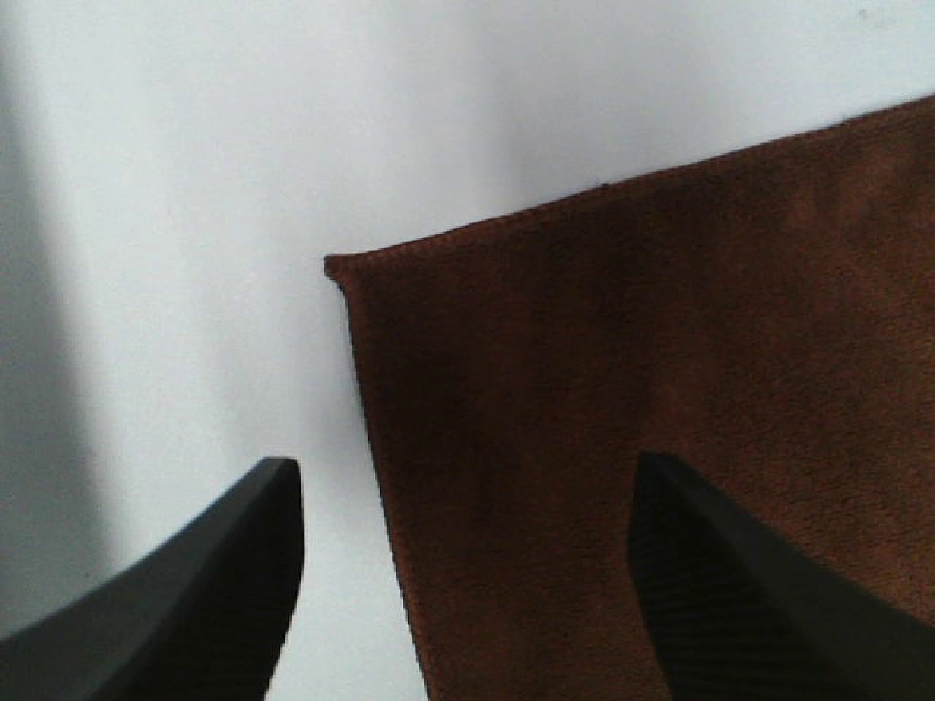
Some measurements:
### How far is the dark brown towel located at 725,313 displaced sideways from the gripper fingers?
2.5 in to the right.

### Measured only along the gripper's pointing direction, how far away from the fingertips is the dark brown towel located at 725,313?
Roughly 2.5 in.

